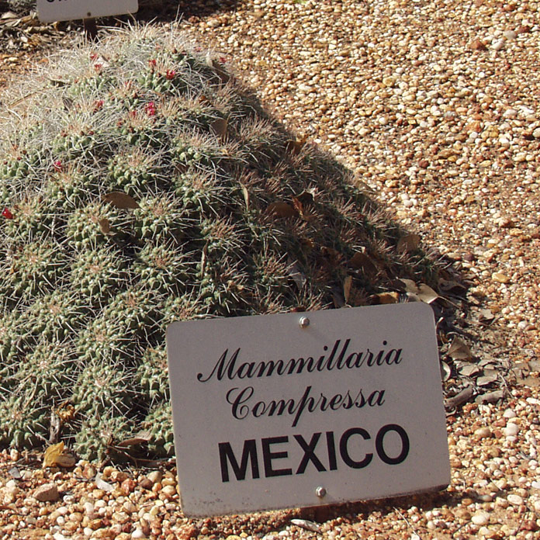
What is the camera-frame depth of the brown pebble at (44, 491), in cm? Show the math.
Edge pixels: (32, 494), (59, 494)
Physical size across the line of sight ≈ 9.0 cm
Apparent size = 59 - 32 = 27 px
Focal length ≈ 840 px
Distance from the camera = focal length * physical size / apparent size = 840 * 9.0 / 27 = 280.0 cm
